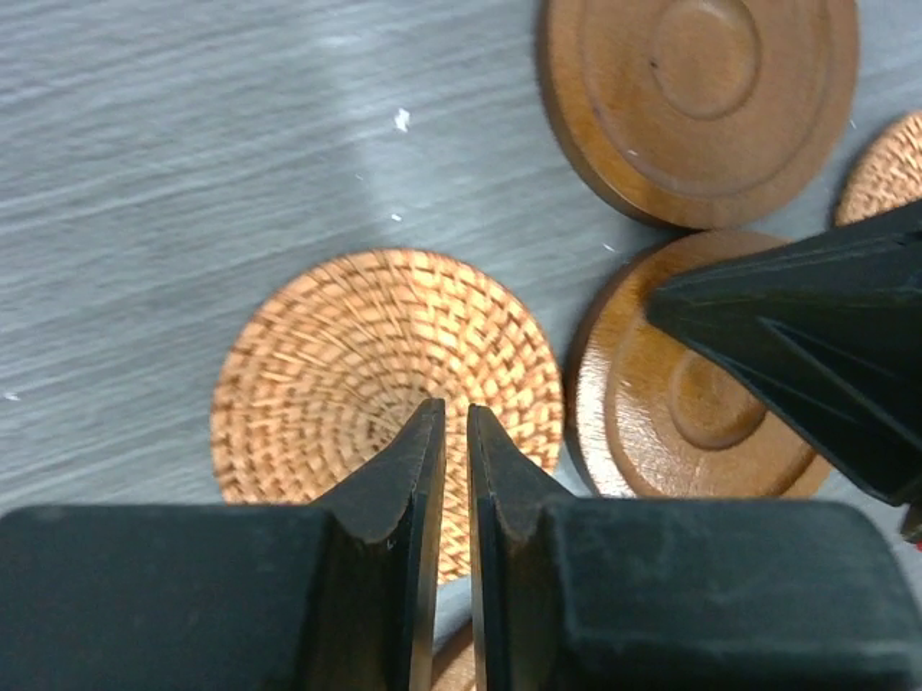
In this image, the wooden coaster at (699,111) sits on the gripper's right.
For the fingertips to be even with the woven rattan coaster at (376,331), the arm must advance twenty-seven millimetres.
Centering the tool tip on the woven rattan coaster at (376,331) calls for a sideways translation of twenty-three millimetres left.
